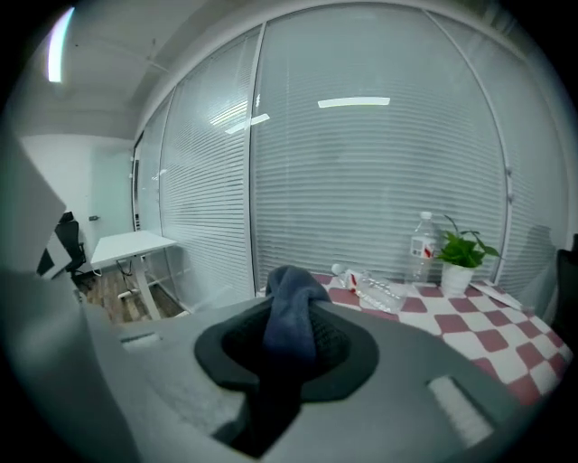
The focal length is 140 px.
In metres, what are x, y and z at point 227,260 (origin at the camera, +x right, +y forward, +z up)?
(-0.334, 0.678, -0.164)

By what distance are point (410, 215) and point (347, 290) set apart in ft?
1.006

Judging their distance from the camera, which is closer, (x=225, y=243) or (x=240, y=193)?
(x=240, y=193)

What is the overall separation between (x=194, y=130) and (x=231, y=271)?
92.5 centimetres

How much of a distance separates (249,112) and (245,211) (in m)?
0.456

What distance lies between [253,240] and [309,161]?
0.391 m

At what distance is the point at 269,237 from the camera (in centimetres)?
55.9

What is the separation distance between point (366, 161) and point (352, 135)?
0.335 ft

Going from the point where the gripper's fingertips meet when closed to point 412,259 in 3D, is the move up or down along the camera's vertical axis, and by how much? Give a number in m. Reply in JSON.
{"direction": "down", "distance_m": 0.031}

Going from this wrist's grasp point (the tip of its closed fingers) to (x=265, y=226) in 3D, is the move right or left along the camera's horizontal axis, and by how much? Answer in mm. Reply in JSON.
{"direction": "left", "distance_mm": 96}

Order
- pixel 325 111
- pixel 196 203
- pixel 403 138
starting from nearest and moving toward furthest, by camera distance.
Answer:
1. pixel 403 138
2. pixel 325 111
3. pixel 196 203

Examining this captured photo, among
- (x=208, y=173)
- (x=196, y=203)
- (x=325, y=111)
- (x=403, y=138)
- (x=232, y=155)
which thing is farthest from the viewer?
(x=196, y=203)

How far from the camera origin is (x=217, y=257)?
70.8cm

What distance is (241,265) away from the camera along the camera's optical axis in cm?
63.9

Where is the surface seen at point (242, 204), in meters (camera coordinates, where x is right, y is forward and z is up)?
(-0.212, 0.586, 0.113)

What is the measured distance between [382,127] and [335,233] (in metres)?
0.399

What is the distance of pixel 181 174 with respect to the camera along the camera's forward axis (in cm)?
75.4

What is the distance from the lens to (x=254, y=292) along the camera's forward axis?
61.1 centimetres

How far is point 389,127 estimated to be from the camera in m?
0.321

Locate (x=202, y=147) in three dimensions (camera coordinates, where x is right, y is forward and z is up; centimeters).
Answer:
(-50.9, 64.5, 48.1)

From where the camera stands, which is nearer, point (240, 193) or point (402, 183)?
point (402, 183)

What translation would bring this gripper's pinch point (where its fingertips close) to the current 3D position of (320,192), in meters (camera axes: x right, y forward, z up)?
(0.111, 0.346, 0.184)

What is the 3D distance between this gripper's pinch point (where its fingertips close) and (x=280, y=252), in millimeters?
444

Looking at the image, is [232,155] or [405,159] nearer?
[405,159]

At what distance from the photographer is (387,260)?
390 millimetres

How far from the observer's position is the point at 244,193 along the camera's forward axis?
54.5 cm

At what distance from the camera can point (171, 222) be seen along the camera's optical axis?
0.882 m
